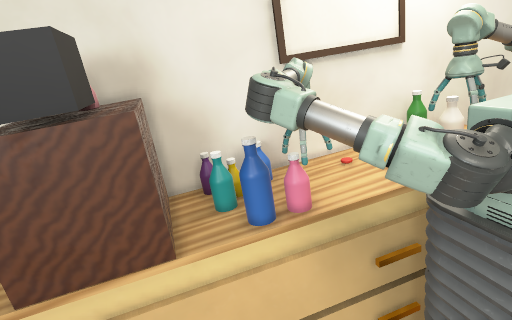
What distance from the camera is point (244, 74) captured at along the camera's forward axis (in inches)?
47.06

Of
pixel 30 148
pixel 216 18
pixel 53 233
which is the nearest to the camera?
pixel 30 148

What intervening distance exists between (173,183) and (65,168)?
1.824ft

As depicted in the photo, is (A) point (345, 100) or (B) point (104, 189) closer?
(B) point (104, 189)

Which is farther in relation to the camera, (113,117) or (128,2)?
(128,2)

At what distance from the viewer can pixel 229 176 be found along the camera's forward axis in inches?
39.79

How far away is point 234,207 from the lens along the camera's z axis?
103.6cm

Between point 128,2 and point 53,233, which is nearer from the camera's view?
point 53,233

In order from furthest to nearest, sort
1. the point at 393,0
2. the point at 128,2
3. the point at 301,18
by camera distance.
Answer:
the point at 393,0 → the point at 301,18 → the point at 128,2

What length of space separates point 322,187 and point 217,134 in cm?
46.1

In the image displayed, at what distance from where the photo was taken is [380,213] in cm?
99.9

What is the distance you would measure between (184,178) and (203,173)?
0.370 ft

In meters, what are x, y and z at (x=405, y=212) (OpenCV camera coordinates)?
(0.507, 0.178, 1.033)

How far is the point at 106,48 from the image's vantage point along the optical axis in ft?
3.38

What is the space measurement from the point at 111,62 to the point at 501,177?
1.10 metres

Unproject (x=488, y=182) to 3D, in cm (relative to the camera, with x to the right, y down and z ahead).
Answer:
(33.1, 3.2, 43.3)

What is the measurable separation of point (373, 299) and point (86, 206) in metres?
0.95

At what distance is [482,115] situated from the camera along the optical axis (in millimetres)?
513

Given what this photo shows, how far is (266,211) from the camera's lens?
35.14 inches

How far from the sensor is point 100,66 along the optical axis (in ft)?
3.40

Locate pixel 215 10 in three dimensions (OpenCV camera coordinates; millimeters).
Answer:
(-147, -542, 1104)

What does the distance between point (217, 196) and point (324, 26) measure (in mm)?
810

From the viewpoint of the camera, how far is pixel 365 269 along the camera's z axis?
100.5cm
